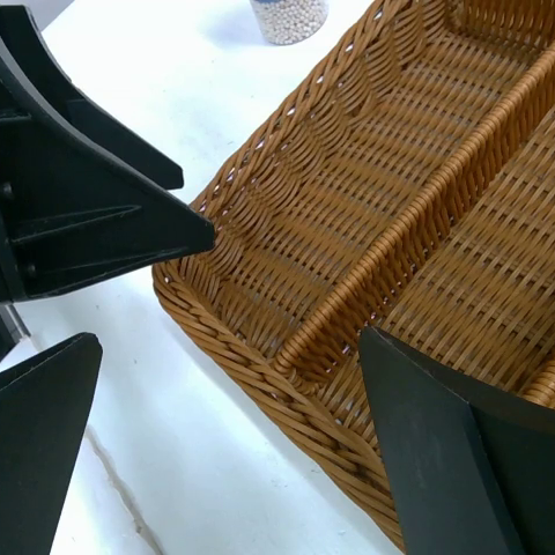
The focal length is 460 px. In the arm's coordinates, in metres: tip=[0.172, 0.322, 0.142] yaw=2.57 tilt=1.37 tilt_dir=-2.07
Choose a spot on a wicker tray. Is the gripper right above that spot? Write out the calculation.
Wicker tray: pixel (420, 195)
Spot straight below the gripper: (284, 386)
Gap right in the picture ≈ 0.073 m
Gap up in the picture ≈ 0.083 m
Picture right, in the arm's axes = (cos(yaw), sin(yaw)) = (cos(2.57), sin(2.57)) = (-0.841, 0.541)
Picture up, in the arm's axes = (-sin(yaw), cos(yaw)) = (-0.541, -0.841)
Move = gap right · picture right + gap up · picture up = 0.073 · (-0.841, 0.541) + 0.083 · (-0.541, -0.841) = (-0.106, -0.030) m
Target = tip + move = (0.172, 0.322) + (-0.106, -0.030) = (0.066, 0.292) m
Length of the move = √((-0.106)² + (-0.030)²) = 0.110 m
Lined up (within 0.02 m)? 0.110 ≥ 0.02, so no
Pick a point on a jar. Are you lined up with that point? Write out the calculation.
Jar: pixel (289, 22)
Spot straight below the gripper: (284, 386)
Gap right in the picture ≈ 0.013 m
Gap up in the picture ≈ 0.298 m
Picture right, in the arm's axes = (cos(yaw), sin(yaw)) = (cos(2.57), sin(2.57)) = (-0.841, 0.541)
Picture up, in the arm's axes = (-sin(yaw), cos(yaw)) = (-0.541, -0.841)
Move = gap right · picture right + gap up · picture up = 0.013 · (-0.841, 0.541) + 0.298 · (-0.541, -0.841) = (-0.172, -0.244) m
Target = tip + move = (0.172, 0.322) + (-0.172, -0.244) = (0.000, 0.078) m
Length of the move = √((-0.172)² + (-0.244)²) = 0.299 m
Lined up (within 0.02 m)? 0.299 ≥ 0.02, so no
